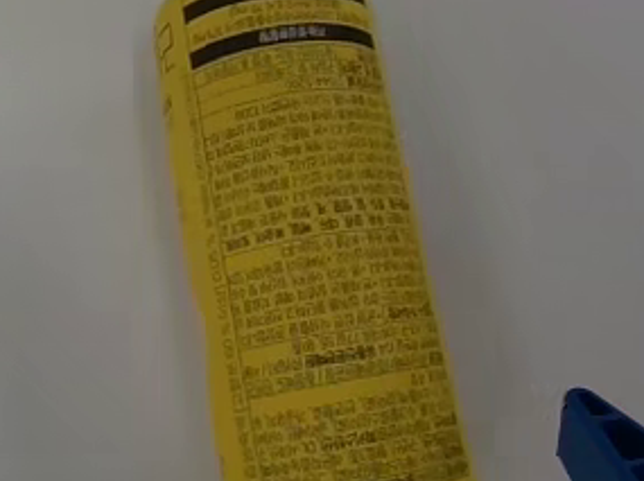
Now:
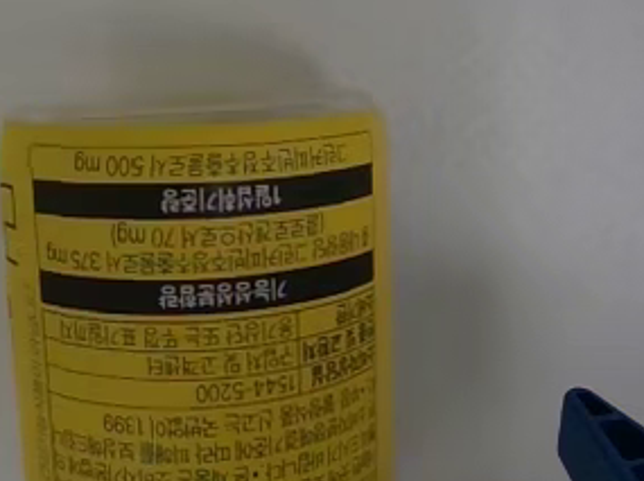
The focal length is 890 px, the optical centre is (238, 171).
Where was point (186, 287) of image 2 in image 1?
[272, 30]
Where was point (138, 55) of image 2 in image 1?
hidden
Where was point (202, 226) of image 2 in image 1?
[276, 0]
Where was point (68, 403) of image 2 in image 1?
[213, 116]
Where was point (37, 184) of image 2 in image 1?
[185, 8]
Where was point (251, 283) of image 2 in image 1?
[306, 27]
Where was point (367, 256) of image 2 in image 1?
[368, 34]
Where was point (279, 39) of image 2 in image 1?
hidden
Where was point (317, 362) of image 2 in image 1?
[350, 74]
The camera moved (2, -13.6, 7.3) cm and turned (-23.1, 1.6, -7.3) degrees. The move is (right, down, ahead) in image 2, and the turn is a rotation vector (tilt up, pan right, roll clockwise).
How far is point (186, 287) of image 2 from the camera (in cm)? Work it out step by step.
Match in image 1: (272, 30)
Lens distortion: small
With the camera's turn undone = (272, 30) rotated by (23.1, -1.6, 7.3) degrees = (297, -381)
Disparity in y = -381 - 287 = -668 px
Pixels from centre = -381 - 171 = -552 px
Depth = (focal length * move down - pixels from centre * move ahead) / disparity = (890 * (-13.6) - (-552) * 7.3) / (-668) = (-12104 - (-4029.6)) / (-668) = -8074.4 / (-668) = 12.1 cm
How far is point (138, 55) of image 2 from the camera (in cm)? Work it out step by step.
Match in image 1: hidden, so can't triangulate
Depth by eye ~ 17.8 cm
